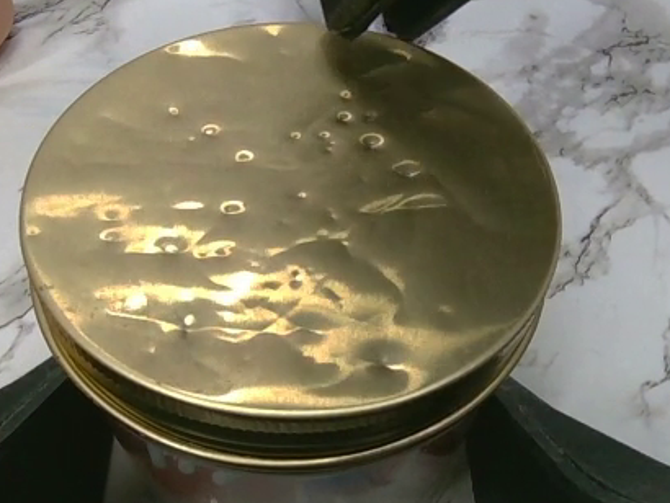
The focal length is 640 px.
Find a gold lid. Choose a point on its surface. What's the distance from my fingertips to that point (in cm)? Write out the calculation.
Where the fingertips would meet: pixel (305, 374), depth ≈ 14.9 cm
Gold lid: pixel (293, 224), depth ≈ 9.2 cm
Ahead = object depth − fingertip depth = 9.2 − 14.9 = -5.7 cm
Right of the fingertips ≈ 0.1 cm
Down from the fingertips ≈ -2.9 cm
Distance = √(ahead² + right² + down²) = √((-5.7)² + 0.1² + (-2.9)²) = 6.4 cm
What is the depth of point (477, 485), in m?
0.127
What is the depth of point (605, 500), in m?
0.069
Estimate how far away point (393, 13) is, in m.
0.123
